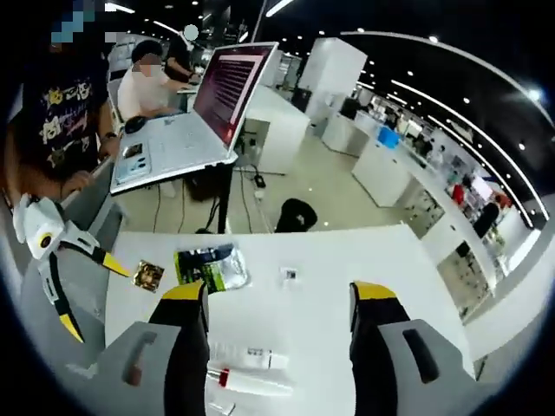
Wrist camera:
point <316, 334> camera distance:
0.317 metres
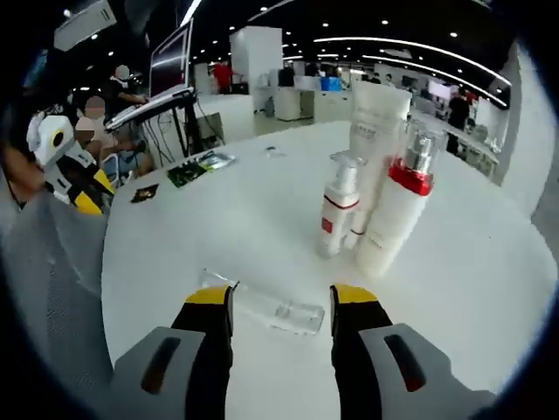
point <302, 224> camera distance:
0.258 metres
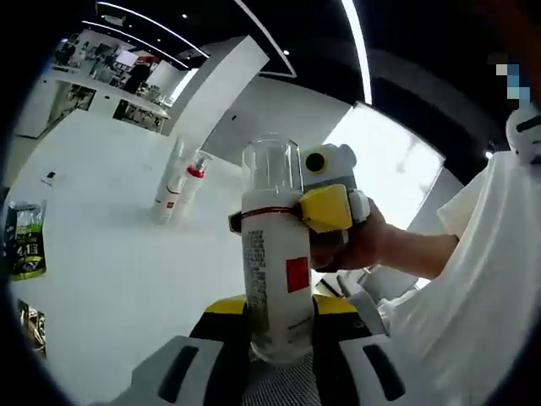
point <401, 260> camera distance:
0.188 metres
